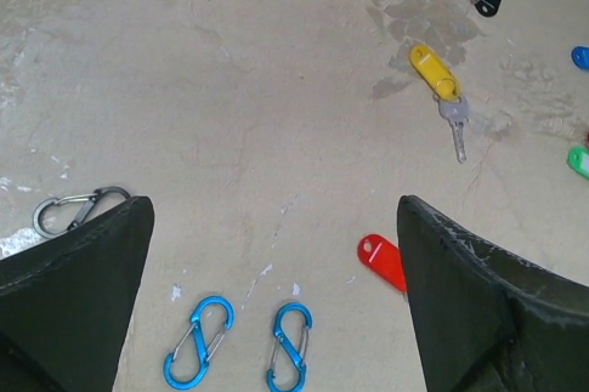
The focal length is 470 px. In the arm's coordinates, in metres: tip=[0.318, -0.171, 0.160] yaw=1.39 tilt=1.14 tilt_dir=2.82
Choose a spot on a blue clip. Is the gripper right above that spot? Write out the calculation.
Blue clip: pixel (203, 351)
Spot straight below the gripper: (212, 235)
Error right in the image ≈ -0.002 m
Error up in the image ≈ -0.063 m
Image right, in the arm's axes = (cos(yaw), sin(yaw)) = (cos(1.39), sin(1.39)) = (0.180, 0.984)
Image up, in the arm's axes = (-sin(yaw), cos(yaw)) = (-0.984, 0.180)
Move = error right × image right + error up × image up = -0.002 × (0.180, 0.984) + (-0.063) × (-0.984, 0.180) = (0.062, -0.013) m
New position = tip + move = (0.318, -0.171) + (0.062, -0.013) = (0.380, -0.184) m
Length of the move = √(0.062² + (-0.013)²) = 0.063 m
Lined up (within 0.02 m)? 0.063 ≥ 0.02, so no
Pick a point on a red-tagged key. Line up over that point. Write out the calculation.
Red-tagged key: pixel (379, 254)
Spot straight below the gripper: (212, 235)
Error right in the image ≈ 0.109 m
Error up in the image ≈ -0.010 m
Image right, in the arm's axes = (cos(yaw), sin(yaw)) = (cos(1.39), sin(1.39)) = (0.180, 0.984)
Image up, in the arm's axes = (-sin(yaw), cos(yaw)) = (-0.984, 0.180)
Move = error right × image right + error up × image up = 0.109 × (0.180, 0.984) + (-0.010) × (-0.984, 0.180) = (0.029, 0.105) m
New position = tip + move = (0.318, -0.171) + (0.029, 0.105) = (0.347, -0.066) m
Length of the move = √(0.029² + 0.105²) = 0.109 m
Lined up before moving (within 0.02 m)? 0.109 ≥ 0.02, so no
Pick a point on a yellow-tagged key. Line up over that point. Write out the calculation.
Yellow-tagged key: pixel (428, 63)
Spot straight below the gripper: (212, 235)
Error right in the image ≈ 0.152 m
Error up in the image ≈ 0.127 m
Image right, in the arm's axes = (cos(yaw), sin(yaw)) = (cos(1.39), sin(1.39)) = (0.180, 0.984)
Image up, in the arm's axes = (-sin(yaw), cos(yaw)) = (-0.984, 0.180)
Move = error right × image right + error up × image up = 0.152 × (0.180, 0.984) + 0.127 × (-0.984, 0.180) = (-0.098, 0.172) m
New position = tip + move = (0.318, -0.171) + (-0.098, 0.172) = (0.220, 0.001) m
Length of the move = √((-0.098)² + 0.172²) = 0.198 m
Lined up before moving (within 0.02 m)? 0.198 ≥ 0.02, so no
